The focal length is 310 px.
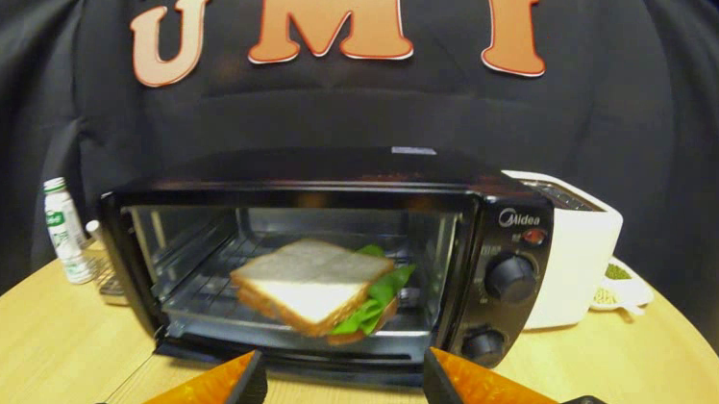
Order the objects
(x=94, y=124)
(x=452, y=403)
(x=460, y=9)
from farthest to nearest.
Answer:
(x=94, y=124), (x=460, y=9), (x=452, y=403)

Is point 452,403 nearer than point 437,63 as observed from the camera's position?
Yes

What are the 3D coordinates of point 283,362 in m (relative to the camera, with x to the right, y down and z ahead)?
(-0.057, 0.138, 0.204)

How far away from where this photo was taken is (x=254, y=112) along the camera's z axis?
60.5cm

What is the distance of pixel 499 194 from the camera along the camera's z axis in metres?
0.162

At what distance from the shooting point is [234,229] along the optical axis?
36.1 centimetres

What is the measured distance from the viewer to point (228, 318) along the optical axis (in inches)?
8.94

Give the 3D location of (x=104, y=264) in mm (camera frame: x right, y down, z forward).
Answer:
(-368, 94, 337)

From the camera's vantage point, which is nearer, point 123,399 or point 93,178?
point 123,399

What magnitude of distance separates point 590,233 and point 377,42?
52.9 cm

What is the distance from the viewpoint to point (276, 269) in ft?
0.714

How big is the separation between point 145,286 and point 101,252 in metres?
0.277

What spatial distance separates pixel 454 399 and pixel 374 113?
57.0cm

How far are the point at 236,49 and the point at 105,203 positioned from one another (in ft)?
1.822

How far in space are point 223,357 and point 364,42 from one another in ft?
2.033

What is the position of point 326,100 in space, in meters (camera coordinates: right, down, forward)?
(-0.062, -0.229, 0.588)

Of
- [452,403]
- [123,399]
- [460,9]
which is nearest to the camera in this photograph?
[452,403]

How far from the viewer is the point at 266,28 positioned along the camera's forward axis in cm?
54.7

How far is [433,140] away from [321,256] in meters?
0.438

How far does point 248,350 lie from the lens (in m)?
0.210

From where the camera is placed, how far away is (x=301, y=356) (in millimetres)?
208

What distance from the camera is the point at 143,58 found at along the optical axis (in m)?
0.577

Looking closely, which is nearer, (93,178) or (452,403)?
(452,403)
